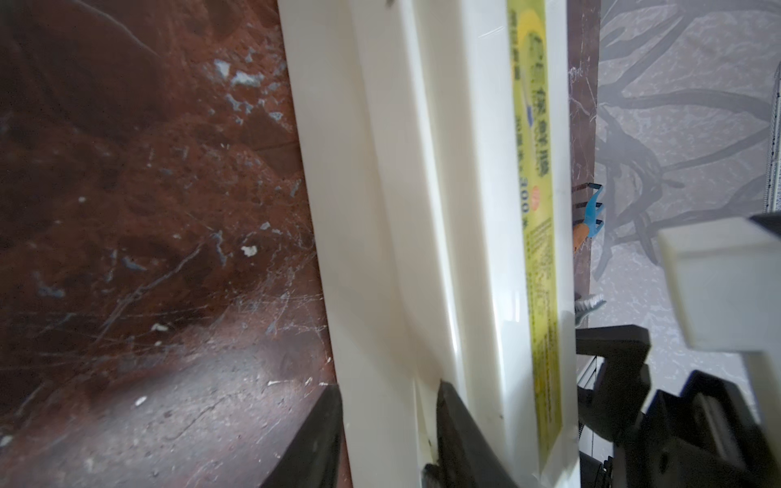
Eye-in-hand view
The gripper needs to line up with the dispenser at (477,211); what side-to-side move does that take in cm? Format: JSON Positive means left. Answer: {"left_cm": -2.6}
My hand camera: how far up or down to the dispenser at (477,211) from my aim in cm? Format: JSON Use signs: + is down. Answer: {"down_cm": -6.0}
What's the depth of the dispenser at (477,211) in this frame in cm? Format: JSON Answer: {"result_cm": 8.0}
